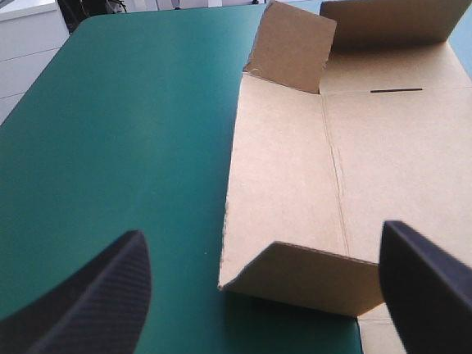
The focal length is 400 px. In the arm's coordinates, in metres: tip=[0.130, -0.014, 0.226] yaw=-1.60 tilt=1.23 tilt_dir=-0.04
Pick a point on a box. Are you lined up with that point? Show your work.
Box: pixel (383, 135)
Spot straight below the gripper: below the picture
Error right in the picture ≈ 0.134 m
Error up in the picture ≈ 0.260 m
Picture right, in the arm's axes = (cos(yaw), sin(yaw)) = (cos(-1.60), sin(-1.60)) = (-0.029, -1.000)
Picture up, in the arm's axes = (-sin(yaw), cos(yaw)) = (1.000, -0.029)
Move = error right · picture right + error up · picture up = 0.134 · (-0.029, -1.000) + 0.260 · (1.000, -0.029) = (0.256, -0.142) m
Goal = tip + move = (0.130, -0.014) + (0.256, -0.142) = (0.386, -0.156) m
Distance to move = √(0.256² + (-0.142)²) = 0.293 m
Lined up (within 0.02 m)? 0.293 ≥ 0.02, so no
